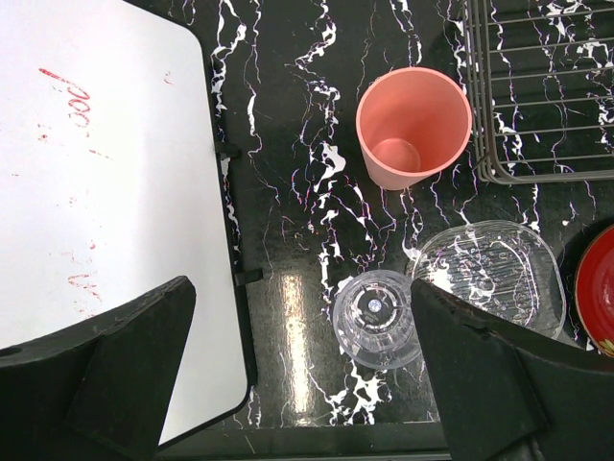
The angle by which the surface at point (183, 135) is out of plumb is 32°.
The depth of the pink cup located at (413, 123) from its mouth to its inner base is 12.6 centimeters.
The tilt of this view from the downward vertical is 8°.
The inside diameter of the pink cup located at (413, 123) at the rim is 8.1 centimeters.
